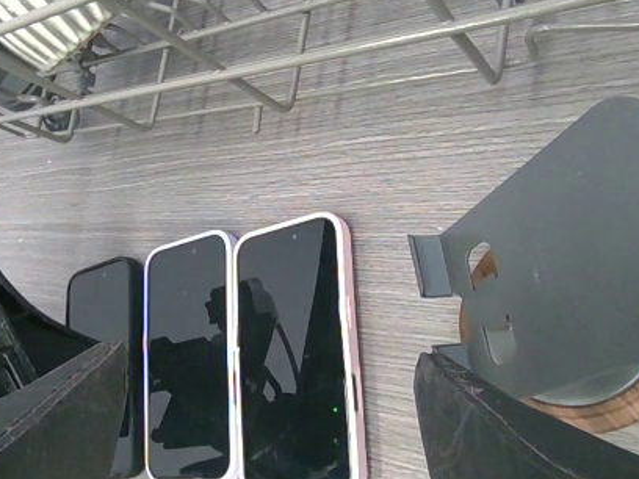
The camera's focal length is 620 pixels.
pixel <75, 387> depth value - 0.11 meters
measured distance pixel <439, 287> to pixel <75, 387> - 0.15 meters
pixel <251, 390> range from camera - 0.33 meters
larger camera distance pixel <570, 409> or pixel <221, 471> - pixel <221, 471>
